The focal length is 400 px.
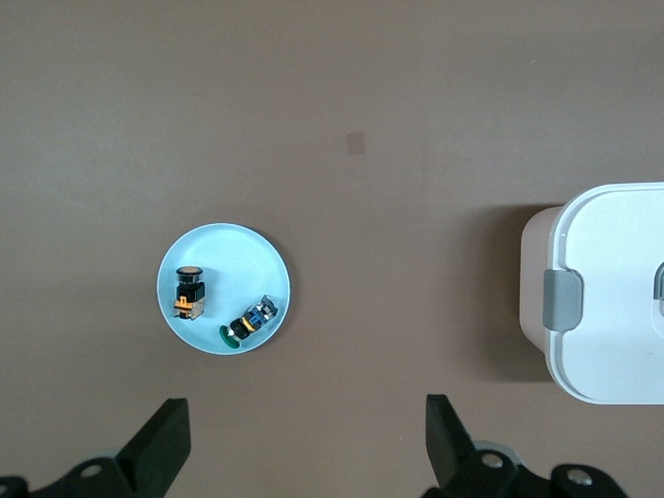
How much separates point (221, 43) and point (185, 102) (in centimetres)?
9.3

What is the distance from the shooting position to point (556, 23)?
530 mm

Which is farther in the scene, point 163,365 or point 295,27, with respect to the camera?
point 163,365

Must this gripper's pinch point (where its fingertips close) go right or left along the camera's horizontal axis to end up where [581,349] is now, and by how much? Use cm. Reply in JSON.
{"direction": "right", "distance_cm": 26.8}

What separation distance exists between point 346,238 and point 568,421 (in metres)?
0.428

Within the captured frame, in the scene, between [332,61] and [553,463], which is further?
[553,463]

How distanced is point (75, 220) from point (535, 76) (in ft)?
2.189

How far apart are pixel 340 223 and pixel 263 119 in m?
0.177

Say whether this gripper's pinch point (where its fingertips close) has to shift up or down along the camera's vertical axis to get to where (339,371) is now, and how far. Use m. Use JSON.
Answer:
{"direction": "down", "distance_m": 0.110}

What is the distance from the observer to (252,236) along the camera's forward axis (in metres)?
0.554

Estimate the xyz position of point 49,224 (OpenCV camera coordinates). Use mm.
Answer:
(-405, -41, 564)

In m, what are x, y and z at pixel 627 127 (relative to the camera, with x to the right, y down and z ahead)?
(0.399, -0.173, 0.544)

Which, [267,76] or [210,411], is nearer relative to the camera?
[267,76]

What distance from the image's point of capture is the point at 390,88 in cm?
54.1

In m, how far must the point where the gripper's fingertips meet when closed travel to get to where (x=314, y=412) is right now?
0.462

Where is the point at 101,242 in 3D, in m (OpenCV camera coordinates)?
(-0.332, -0.016, 0.567)

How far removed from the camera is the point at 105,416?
1.951 ft

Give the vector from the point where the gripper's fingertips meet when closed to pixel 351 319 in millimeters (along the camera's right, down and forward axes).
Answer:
(33, 31, 412)

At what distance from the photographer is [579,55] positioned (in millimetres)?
535

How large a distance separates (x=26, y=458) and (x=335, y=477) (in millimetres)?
467

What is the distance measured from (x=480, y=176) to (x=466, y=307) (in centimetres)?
18.5

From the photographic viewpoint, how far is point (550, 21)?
1.739ft

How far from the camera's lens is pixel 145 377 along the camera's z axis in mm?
588

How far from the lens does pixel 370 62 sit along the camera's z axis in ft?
1.764

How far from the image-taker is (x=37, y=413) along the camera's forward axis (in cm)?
59.5
